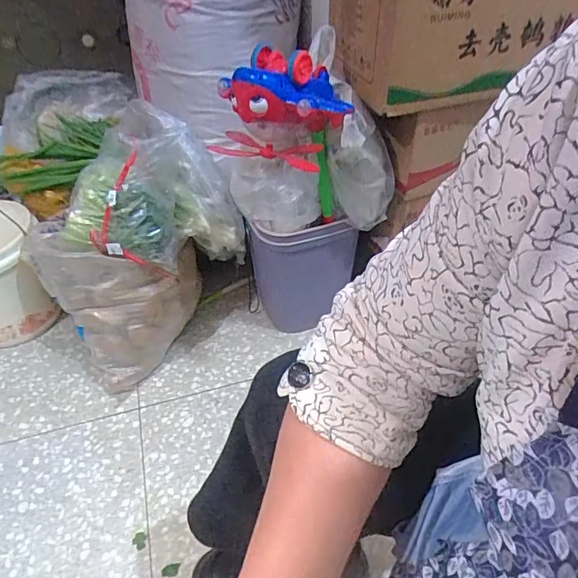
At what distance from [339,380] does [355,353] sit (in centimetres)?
2.3

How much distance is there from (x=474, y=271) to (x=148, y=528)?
802mm

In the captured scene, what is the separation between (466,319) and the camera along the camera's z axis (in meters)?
0.286

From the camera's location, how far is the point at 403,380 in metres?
0.340

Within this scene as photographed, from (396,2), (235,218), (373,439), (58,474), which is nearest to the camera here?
(373,439)

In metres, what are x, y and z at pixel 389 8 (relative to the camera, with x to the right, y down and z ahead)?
(0.144, -0.402, 0.681)

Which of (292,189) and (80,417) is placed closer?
(292,189)

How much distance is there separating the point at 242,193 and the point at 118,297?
1.132 feet

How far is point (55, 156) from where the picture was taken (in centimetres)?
120.5

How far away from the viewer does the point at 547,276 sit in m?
0.222

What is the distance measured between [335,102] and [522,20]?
31.0 centimetres

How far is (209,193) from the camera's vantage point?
44.23 inches

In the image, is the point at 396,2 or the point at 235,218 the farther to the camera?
the point at 235,218

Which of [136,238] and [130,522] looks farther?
[136,238]

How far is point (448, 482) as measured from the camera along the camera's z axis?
0.406m

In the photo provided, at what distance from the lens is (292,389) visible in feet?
1.167

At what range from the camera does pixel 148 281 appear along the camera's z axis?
39.57 inches

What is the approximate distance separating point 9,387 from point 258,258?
0.654m

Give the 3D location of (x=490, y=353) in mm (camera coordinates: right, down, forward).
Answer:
(110, 35, 260)

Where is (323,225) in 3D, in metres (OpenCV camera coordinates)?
(0.069, -0.130, 0.966)

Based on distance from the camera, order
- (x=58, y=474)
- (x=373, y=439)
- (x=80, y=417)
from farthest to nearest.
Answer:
(x=80, y=417) > (x=58, y=474) > (x=373, y=439)

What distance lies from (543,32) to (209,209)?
2.421ft

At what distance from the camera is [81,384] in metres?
1.105
